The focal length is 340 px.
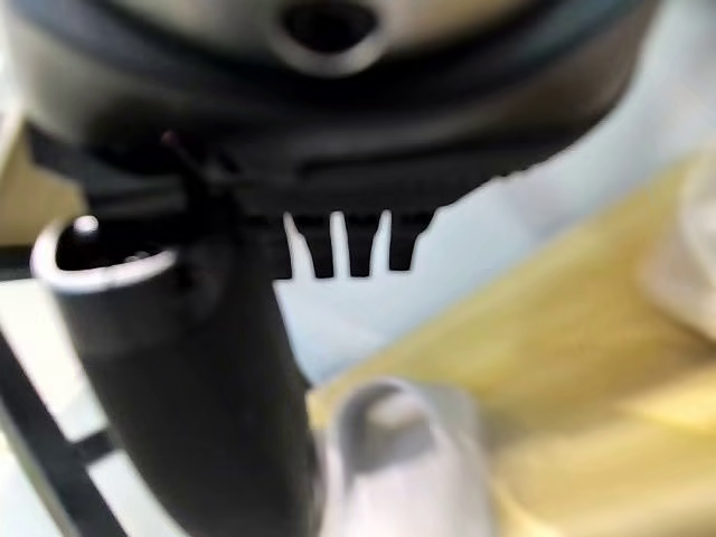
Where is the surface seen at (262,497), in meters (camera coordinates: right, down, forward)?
(-0.022, 0.050, 0.077)

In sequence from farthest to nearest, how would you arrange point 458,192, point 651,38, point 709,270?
point 651,38 > point 709,270 > point 458,192

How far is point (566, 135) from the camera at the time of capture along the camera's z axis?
0.171 ft

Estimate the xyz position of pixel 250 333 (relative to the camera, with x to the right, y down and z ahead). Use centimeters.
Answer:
(-2.0, 1.0, 6.1)

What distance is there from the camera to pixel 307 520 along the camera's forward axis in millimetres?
93

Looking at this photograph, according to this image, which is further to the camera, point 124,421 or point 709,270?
point 709,270

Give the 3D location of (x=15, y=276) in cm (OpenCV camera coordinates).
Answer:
(-25.1, -0.1, 24.4)

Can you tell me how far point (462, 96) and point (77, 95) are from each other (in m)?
0.050

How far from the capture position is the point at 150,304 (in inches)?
1.97

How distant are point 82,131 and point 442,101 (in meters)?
0.050

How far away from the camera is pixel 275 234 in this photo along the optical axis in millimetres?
105

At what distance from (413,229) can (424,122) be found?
0.079 metres

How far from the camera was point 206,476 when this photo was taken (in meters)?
0.067

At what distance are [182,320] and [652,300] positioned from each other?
26.3 cm

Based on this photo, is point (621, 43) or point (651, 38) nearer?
point (621, 43)

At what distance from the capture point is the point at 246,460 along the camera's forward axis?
69 millimetres

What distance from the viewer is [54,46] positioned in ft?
0.125

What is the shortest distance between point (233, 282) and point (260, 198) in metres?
0.016

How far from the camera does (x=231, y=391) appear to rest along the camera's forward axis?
2.40 inches

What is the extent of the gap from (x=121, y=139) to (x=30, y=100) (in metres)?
0.012

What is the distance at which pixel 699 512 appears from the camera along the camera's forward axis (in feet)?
0.380

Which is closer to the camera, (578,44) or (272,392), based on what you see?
(578,44)

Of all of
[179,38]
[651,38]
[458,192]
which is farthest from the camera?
[651,38]
